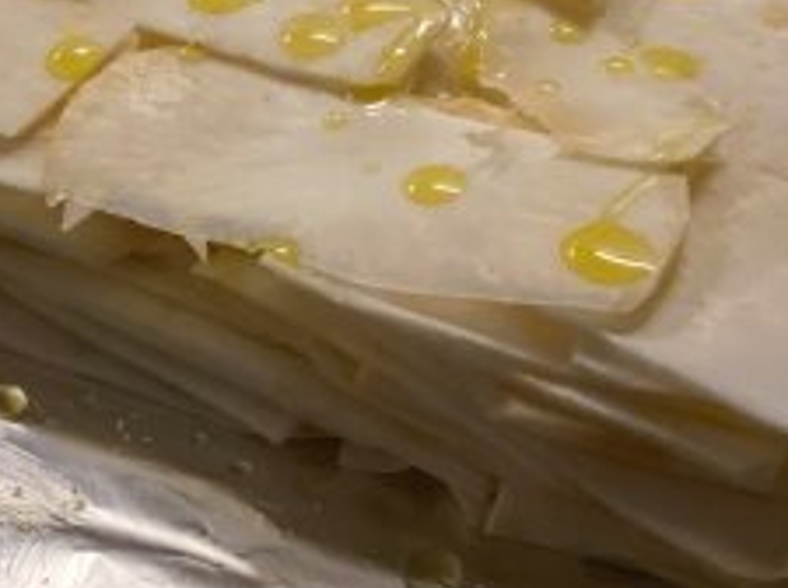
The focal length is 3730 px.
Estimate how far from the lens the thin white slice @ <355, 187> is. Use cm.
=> 42.2
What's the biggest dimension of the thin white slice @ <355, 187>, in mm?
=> 70
